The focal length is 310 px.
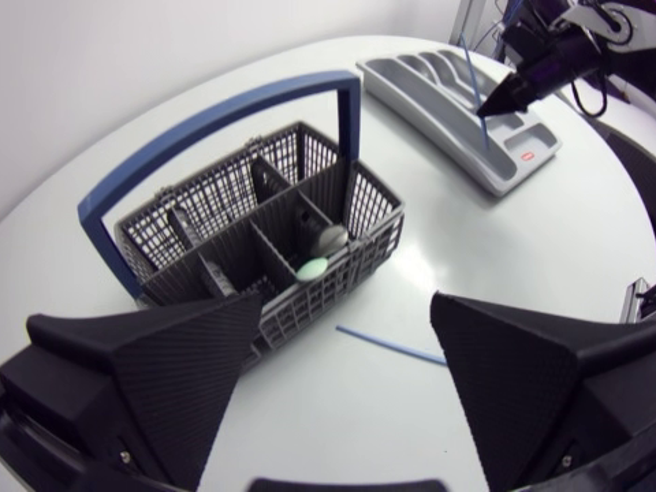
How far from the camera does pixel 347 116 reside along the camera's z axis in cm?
23.1

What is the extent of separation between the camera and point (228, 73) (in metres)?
0.580

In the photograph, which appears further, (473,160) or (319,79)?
(473,160)

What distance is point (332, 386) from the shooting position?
285 millimetres

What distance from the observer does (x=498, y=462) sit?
0.187 feet

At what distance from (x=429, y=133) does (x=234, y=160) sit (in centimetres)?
32.8

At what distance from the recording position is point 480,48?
110.6 centimetres

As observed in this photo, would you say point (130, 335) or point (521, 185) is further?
point (521, 185)

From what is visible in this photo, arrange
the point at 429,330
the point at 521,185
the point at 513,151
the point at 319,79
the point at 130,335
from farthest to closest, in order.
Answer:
the point at 513,151
the point at 521,185
the point at 429,330
the point at 319,79
the point at 130,335

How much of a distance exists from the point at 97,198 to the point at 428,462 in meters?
0.344

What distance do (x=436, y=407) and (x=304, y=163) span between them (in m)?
0.302

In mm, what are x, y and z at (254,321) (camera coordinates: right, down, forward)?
(-25, 26, 102)

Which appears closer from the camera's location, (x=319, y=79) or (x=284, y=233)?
(x=319, y=79)

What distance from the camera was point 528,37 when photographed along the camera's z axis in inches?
9.61

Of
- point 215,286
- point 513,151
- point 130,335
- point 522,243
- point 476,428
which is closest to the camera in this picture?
point 130,335

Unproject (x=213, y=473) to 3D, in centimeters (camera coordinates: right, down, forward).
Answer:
(-11.4, 22.5, 22.8)

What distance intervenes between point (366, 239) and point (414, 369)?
15.8cm

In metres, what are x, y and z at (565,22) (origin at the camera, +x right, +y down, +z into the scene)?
(0.274, -0.255, 0.206)

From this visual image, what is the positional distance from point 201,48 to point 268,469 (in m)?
0.703

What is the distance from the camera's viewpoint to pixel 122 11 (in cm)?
32.8

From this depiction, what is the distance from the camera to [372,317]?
323 millimetres

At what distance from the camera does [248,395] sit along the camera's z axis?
275mm

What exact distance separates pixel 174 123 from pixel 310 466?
558 millimetres
